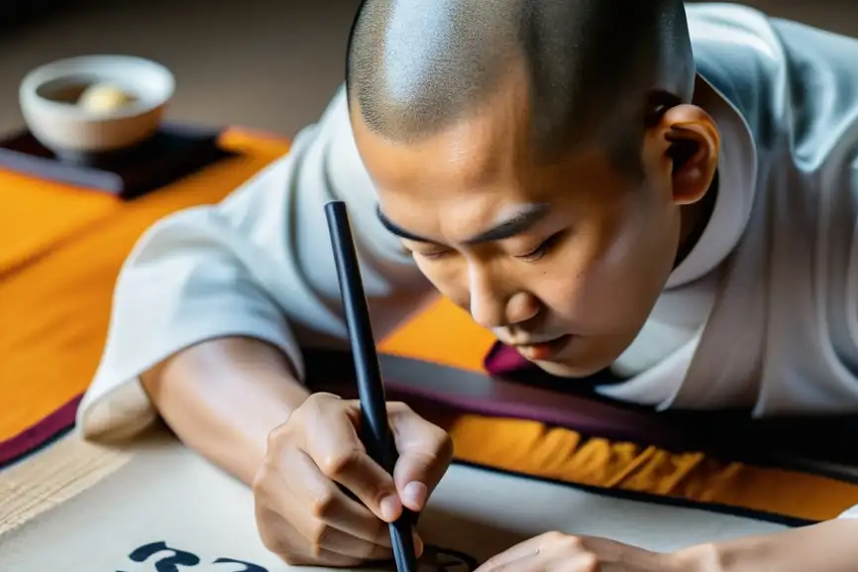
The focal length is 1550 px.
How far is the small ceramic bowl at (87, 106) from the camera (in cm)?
228.7
